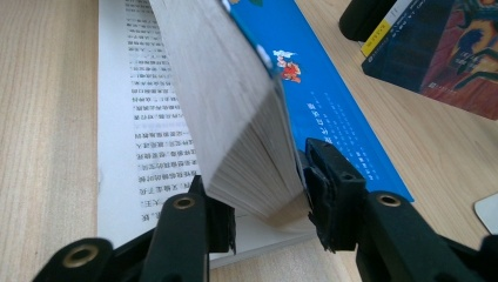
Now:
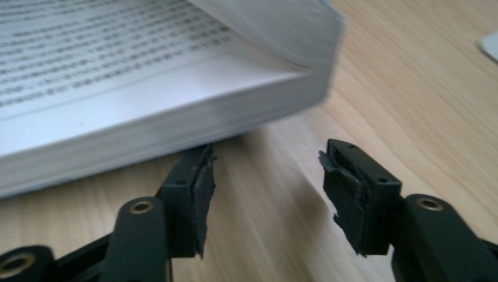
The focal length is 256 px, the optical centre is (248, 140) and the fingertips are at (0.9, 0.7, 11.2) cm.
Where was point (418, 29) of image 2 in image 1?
[429, 180]
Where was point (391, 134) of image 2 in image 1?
out of view
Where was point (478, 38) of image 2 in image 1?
[473, 200]
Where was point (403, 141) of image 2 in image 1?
out of view
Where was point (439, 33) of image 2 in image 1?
[444, 187]
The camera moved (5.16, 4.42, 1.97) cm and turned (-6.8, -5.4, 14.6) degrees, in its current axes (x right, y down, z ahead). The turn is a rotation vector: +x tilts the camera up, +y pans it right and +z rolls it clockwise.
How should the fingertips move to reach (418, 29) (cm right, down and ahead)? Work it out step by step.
Same point in image 1: (429, 180)
Lens distortion: small
With the camera's turn undone = (429, 180) rotated by (6.8, 5.4, -14.6) degrees = (468, 98)
Shift in y = 98 - 29 = 69 px
Pixels from centre = 98 - 140 = -42 px
Depth = (focal length * move down - pixels from centre * move ahead) / shift = (256 * 4.42 - (-42) * 1.97) / 69 = (1131.52 - (-82.74)) / 69 = 1214.26 / 69 = 17.6 cm
Right of the camera: about 11.9 cm
Down from the camera: about -7.7 cm
Offset = (right, down, depth) - fingertips = (11.9, -7.7, 17.6) - (0.9, 0.7, 11.2) = (11.0, -8.4, 6.4) cm
Between the fingers? no
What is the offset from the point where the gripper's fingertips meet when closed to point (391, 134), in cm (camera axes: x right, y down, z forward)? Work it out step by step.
Same point in image 1: out of view, so can't triangulate
Depth: about 13.0 cm
Right of the camera = (x - centre x) * depth / focal length = (391 - 248) * 13.0 / 256 = 7.3 cm
Down from the camera = (y - centre y) * depth / focal length = (134 - 140) * 13.0 / 256 = -0.3 cm
Offset = (right, down, depth) - fingertips = (7.3, -0.3, 13.0) - (0.9, 0.7, 11.2) = (6.4, -1.0, 1.8) cm
Between the fingers? no
